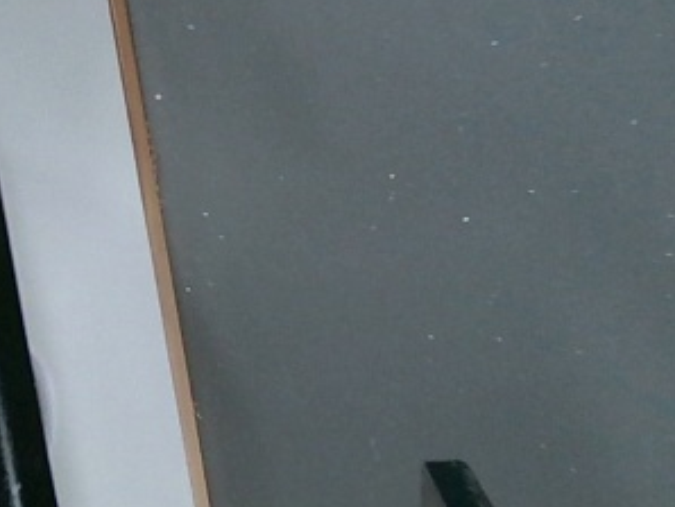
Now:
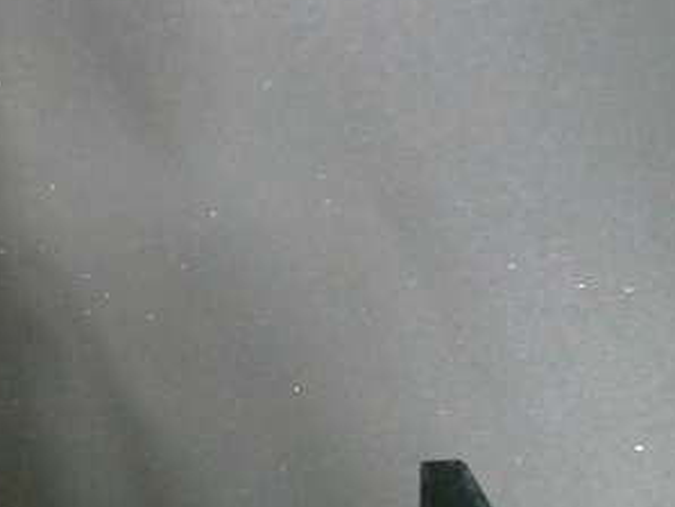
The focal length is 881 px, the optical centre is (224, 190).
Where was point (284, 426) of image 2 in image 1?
out of view
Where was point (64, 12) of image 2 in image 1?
out of view
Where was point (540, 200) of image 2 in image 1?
out of view
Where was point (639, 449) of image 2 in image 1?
out of view
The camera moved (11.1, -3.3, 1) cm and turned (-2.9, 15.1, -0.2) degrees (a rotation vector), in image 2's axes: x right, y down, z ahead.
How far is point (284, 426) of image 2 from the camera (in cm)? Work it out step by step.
Same point in image 1: out of view, so can't triangulate
Depth by eye ≈ 30.3 cm
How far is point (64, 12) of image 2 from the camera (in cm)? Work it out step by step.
Same point in image 1: out of view, so can't triangulate
Depth by eye ≈ 28.2 cm
